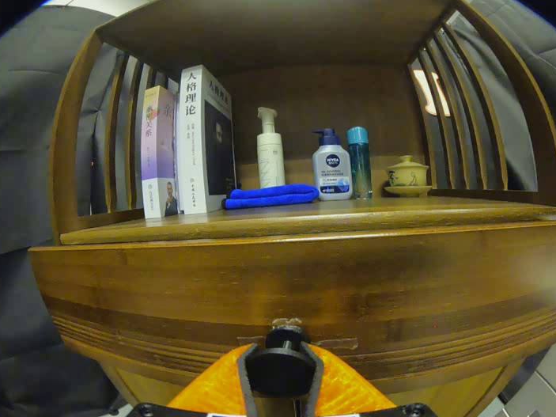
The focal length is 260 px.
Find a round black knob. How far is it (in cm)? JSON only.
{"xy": [280, 370], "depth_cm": 12.1}
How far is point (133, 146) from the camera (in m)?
0.34
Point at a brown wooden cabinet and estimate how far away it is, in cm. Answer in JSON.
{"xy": [312, 281], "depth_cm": 16.1}
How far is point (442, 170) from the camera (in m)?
0.42
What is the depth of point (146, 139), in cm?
31.3
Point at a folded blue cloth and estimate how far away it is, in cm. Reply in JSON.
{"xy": [270, 193], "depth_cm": 36.6}
